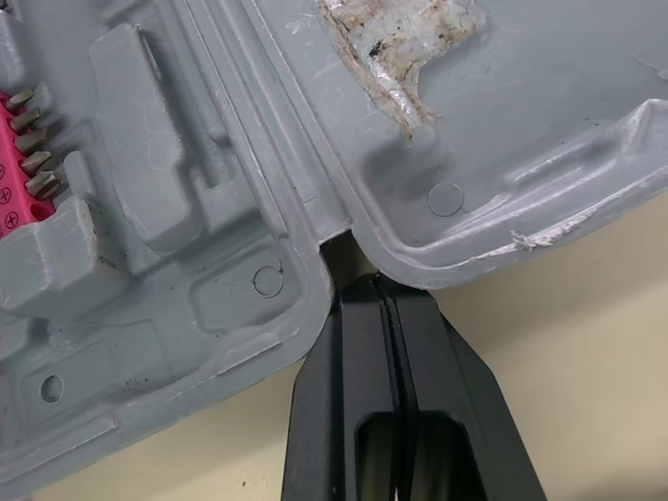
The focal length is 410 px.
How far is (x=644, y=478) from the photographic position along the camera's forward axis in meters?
0.088

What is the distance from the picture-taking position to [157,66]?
0.113 metres

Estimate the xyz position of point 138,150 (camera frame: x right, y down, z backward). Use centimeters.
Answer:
(-5.1, -2.6, -10.6)

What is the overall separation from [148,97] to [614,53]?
10.9 cm

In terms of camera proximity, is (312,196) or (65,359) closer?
(312,196)

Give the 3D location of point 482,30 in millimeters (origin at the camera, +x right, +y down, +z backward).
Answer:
(33, -50, -93)

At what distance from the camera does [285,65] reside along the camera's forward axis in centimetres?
9.4

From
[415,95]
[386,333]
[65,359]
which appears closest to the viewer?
[386,333]

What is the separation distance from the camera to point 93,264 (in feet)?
0.343

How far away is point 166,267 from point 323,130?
59 millimetres

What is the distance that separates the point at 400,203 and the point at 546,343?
0.048 m

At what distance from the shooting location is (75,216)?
0.109 m

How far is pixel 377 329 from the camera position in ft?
0.240

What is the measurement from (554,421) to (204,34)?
0.124 m

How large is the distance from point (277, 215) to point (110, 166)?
2.60 inches

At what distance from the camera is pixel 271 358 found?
0.082 m

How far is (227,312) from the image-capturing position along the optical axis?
0.108 m

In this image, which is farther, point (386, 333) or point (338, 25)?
point (338, 25)

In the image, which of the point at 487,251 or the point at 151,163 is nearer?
the point at 487,251

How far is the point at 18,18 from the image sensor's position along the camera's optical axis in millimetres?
142

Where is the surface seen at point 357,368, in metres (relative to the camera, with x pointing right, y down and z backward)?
(0.003, 0.018, -0.065)

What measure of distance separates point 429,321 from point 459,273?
0.41 inches

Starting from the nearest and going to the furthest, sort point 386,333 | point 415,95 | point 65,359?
point 386,333
point 415,95
point 65,359
